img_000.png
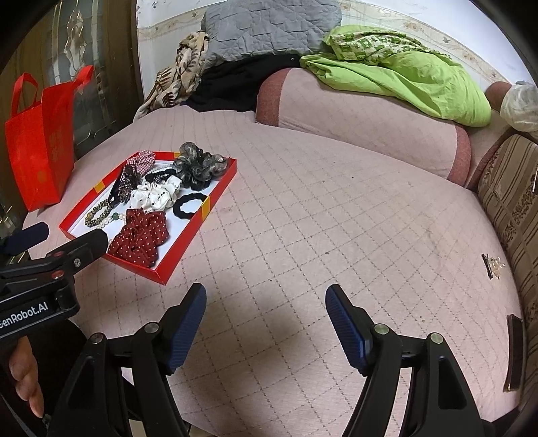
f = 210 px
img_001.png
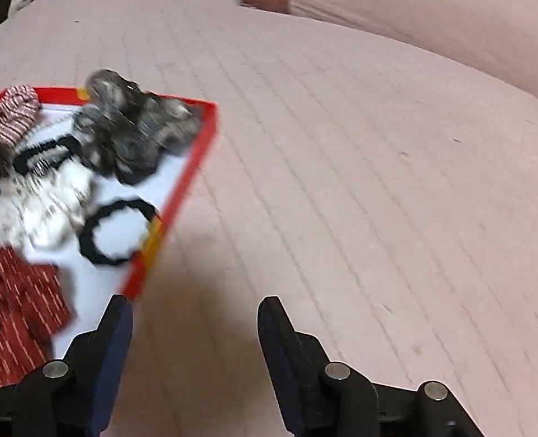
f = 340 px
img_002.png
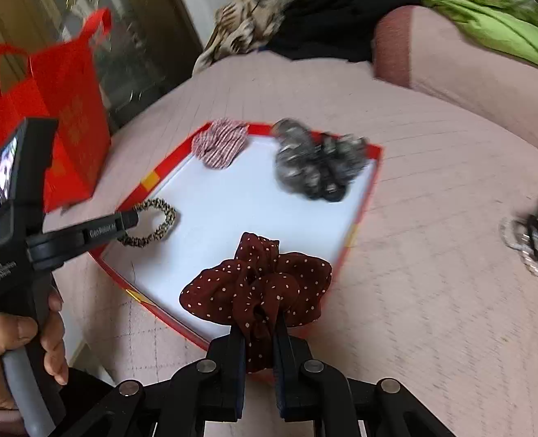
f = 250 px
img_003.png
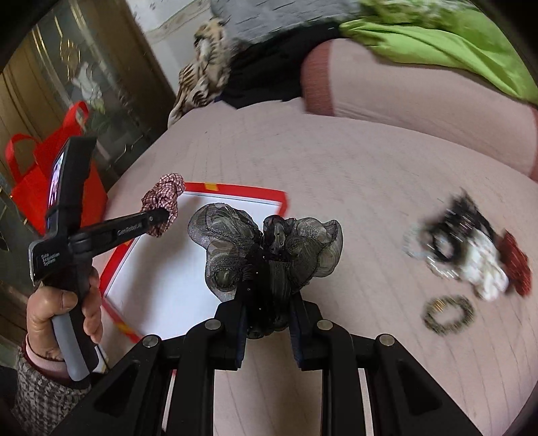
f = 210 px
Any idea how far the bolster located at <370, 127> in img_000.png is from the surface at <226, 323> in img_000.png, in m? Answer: 0.635 m
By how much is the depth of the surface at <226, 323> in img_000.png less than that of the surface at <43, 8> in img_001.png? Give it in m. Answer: 0.319 m
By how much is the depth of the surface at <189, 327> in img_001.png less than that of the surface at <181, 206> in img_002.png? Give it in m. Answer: 0.097 m
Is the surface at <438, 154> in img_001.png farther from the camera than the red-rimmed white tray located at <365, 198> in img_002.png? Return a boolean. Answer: True
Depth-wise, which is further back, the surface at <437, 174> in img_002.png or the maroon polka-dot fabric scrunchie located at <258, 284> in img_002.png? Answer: The surface at <437, 174> in img_002.png
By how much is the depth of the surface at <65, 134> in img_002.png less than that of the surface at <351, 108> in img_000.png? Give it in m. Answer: 0.221 m
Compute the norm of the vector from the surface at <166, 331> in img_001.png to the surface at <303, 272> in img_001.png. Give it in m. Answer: 0.093 m
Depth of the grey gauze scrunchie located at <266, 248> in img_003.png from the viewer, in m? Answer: 0.110 m
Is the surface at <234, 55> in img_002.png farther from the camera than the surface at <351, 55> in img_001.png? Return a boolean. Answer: True
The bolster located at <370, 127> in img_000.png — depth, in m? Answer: 0.516 m
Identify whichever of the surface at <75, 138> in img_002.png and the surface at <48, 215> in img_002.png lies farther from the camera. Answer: The surface at <48, 215> in img_002.png
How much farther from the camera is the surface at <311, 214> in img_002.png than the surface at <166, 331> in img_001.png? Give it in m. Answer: 0.055 m
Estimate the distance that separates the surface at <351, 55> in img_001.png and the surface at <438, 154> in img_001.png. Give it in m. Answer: 0.179 m
